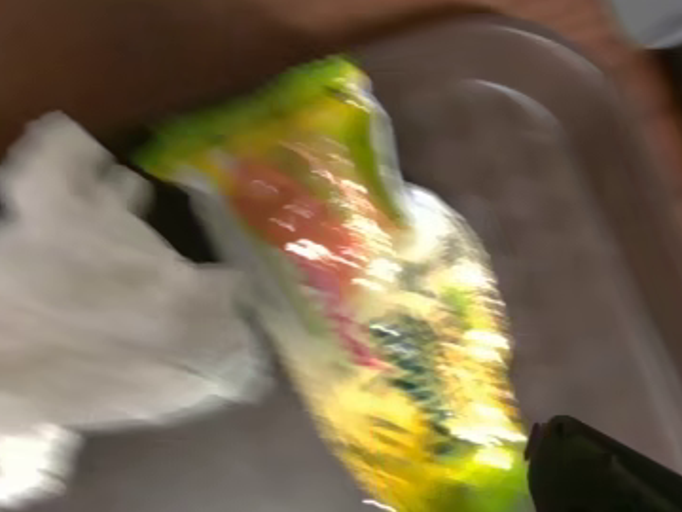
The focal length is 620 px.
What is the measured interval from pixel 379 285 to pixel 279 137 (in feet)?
0.149

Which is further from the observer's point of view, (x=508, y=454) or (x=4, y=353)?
(x=508, y=454)

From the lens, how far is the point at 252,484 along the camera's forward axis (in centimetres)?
15.8

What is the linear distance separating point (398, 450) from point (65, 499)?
0.083 m

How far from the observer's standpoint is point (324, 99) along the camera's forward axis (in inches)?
5.41

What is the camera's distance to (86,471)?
0.146m

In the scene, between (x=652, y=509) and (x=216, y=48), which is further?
(x=216, y=48)

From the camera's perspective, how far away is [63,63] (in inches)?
6.06

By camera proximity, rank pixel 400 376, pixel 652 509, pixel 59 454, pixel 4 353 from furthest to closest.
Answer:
pixel 400 376
pixel 59 454
pixel 4 353
pixel 652 509

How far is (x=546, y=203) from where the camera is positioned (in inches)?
7.49

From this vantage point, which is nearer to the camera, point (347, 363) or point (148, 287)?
point (148, 287)

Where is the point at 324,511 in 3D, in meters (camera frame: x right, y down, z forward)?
(-0.005, 0.066, 0.163)

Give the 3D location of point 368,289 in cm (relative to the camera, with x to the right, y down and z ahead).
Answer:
(0.6, 0.8, 15.8)

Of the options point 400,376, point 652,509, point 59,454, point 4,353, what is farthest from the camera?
point 400,376

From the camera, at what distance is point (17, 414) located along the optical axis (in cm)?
12.1

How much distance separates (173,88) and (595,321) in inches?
5.45

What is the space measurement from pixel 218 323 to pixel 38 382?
41 millimetres

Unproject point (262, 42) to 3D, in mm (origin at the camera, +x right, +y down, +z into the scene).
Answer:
(-23, -61, 172)

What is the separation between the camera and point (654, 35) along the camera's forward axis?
200mm

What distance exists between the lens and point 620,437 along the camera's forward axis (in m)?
0.190

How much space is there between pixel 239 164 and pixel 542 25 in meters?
0.112

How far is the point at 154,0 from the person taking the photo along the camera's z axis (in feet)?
0.535
